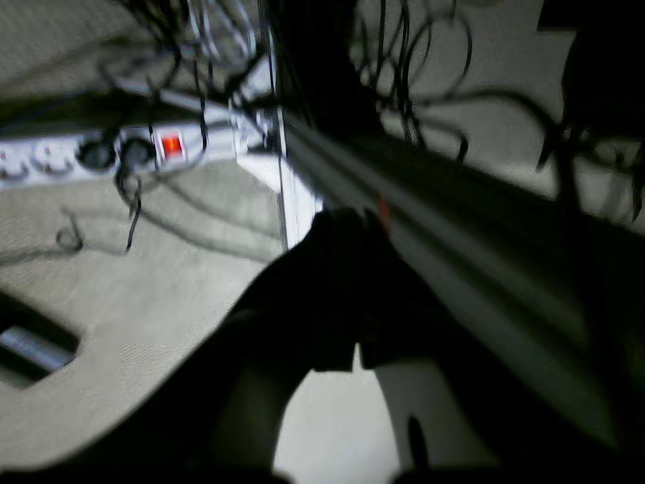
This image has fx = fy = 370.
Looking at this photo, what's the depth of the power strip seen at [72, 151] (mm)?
463mm.

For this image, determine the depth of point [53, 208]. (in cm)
54.6cm.

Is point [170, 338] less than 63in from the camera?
Yep.

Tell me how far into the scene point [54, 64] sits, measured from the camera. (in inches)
18.7in.

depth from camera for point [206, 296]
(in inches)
26.6in.

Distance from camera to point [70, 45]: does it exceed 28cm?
Yep.

